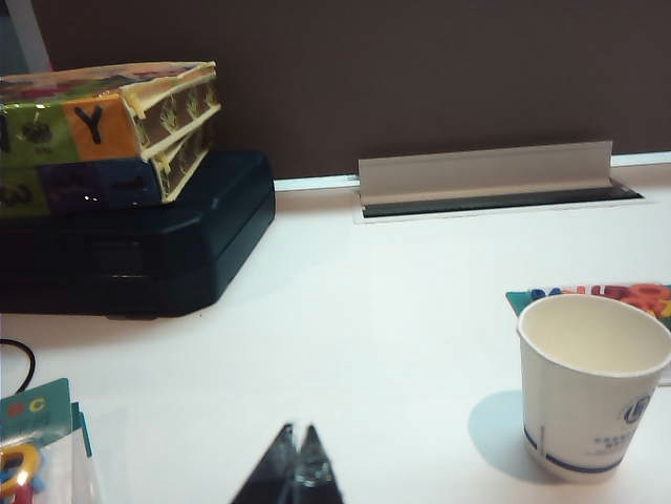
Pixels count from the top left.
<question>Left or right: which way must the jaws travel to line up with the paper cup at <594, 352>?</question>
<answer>Right</answer>
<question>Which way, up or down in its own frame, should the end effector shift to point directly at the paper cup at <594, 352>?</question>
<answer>Down</answer>
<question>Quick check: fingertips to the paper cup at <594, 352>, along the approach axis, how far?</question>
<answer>155 millimetres</answer>
